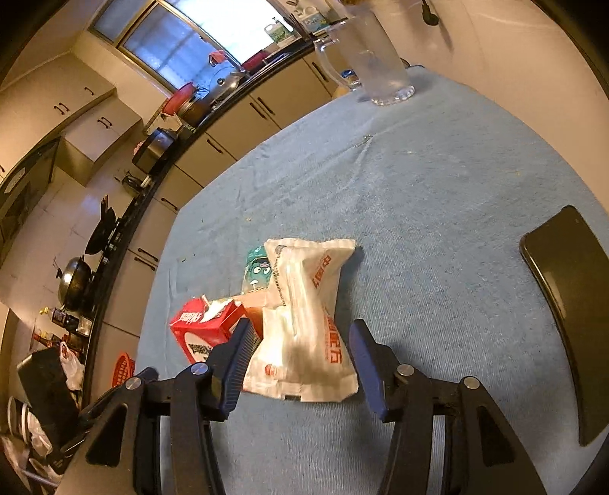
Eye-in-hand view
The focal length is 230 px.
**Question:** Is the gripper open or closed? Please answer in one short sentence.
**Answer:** The gripper is open.

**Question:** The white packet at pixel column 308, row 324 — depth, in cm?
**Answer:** Around 14.1cm.

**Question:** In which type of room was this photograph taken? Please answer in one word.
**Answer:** Kitchen

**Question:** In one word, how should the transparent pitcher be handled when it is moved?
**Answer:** Carefully

